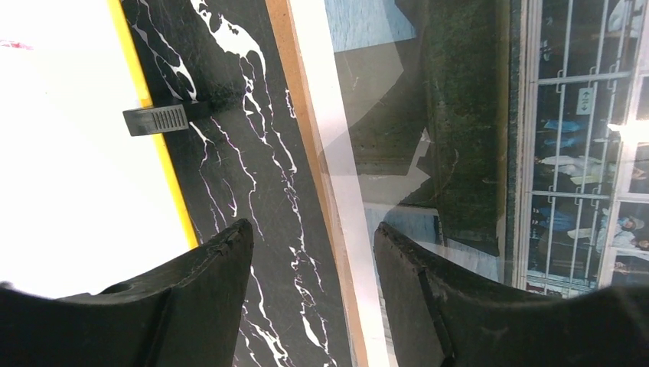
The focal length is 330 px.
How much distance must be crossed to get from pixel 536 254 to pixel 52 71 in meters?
0.219

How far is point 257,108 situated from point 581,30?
126 mm

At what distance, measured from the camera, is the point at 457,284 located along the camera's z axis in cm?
7.7

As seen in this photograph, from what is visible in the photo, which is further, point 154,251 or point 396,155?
point 154,251

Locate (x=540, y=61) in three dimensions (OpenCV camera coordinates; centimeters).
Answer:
(6.3, -3.6, 9.3)

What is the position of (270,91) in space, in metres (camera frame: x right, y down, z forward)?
(-0.022, -0.045, 0.155)

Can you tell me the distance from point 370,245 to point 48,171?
0.548ft

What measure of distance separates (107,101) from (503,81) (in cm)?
17.6

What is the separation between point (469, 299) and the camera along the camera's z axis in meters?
0.061

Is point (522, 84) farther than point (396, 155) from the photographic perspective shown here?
No

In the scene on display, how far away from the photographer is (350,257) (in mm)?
173

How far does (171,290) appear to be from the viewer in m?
0.072

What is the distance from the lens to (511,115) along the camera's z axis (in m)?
0.103

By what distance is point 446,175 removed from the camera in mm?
123

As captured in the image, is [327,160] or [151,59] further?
[151,59]

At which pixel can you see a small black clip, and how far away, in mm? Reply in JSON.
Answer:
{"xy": [156, 119], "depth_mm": 162}

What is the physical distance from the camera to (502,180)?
0.113 meters

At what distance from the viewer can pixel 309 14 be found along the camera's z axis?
4.93 inches
